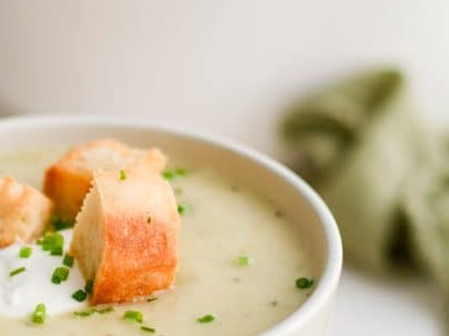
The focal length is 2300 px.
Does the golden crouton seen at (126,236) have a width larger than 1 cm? yes
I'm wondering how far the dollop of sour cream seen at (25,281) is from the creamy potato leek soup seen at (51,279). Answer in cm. 0.6
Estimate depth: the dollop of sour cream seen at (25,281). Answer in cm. 52.3
